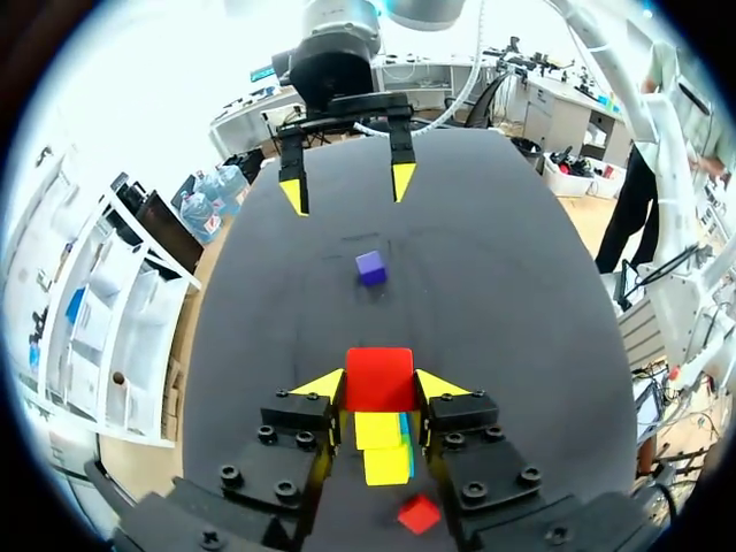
Q: Please tell me the depth of the spot at pixel column 515, row 209 as seen from the camera. Give it in cm. A rough figure will do.
A: 36
Q: distance camera the spot at pixel column 377, row 147
Give it in cm. A rough figure will do.
A: 53
Q: In this picture, how far from the camera is the spot at pixel column 185, row 344? Give it in cm. A rough figure will do.
A: 118
Q: Of the spot at pixel column 541, row 329 and the spot at pixel column 376, row 189, which lies nearer to the camera?
A: spot at pixel column 541, row 329
Q: The spot at pixel column 211, row 381 vs the spot at pixel column 424, row 163, which is nearer the lens?
A: spot at pixel column 211, row 381
